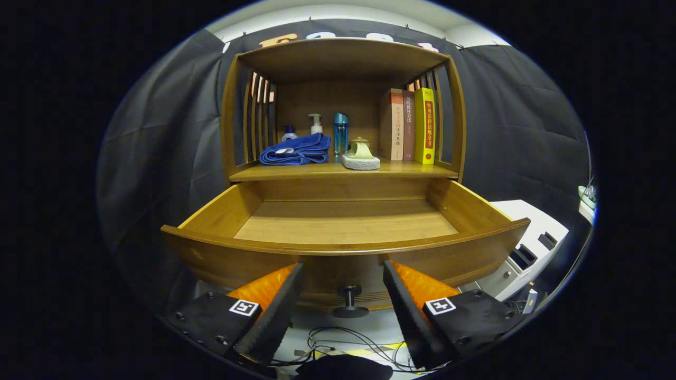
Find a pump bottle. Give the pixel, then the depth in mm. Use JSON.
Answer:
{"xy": [316, 124], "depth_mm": 607}

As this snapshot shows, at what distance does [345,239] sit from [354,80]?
0.70 meters

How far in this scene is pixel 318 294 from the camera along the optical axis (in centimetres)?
15.2

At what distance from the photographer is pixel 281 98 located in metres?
0.58

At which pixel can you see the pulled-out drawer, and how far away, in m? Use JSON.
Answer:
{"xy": [345, 221], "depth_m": 0.406}

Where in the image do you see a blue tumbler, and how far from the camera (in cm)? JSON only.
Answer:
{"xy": [340, 133], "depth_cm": 60.8}

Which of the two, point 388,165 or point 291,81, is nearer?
point 388,165

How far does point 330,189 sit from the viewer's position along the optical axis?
487 mm

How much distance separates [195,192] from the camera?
0.77 meters

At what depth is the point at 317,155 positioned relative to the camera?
456mm

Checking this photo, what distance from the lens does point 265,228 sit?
36.7 centimetres

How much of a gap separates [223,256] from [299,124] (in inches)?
25.65

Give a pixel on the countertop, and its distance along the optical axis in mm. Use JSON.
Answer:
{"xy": [412, 170], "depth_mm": 372}

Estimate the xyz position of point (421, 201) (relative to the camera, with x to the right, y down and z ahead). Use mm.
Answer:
(243, 15, 496)

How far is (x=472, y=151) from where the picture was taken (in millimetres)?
879

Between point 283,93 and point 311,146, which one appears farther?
point 283,93

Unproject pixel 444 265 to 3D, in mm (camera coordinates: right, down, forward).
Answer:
(106, 81, 143)

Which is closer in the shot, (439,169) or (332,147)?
(439,169)

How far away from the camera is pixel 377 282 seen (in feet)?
0.48

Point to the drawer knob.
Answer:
(349,301)

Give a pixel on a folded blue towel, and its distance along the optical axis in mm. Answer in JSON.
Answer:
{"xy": [296, 150], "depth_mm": 446}

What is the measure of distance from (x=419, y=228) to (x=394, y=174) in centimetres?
15.5

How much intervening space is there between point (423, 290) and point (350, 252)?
66 mm
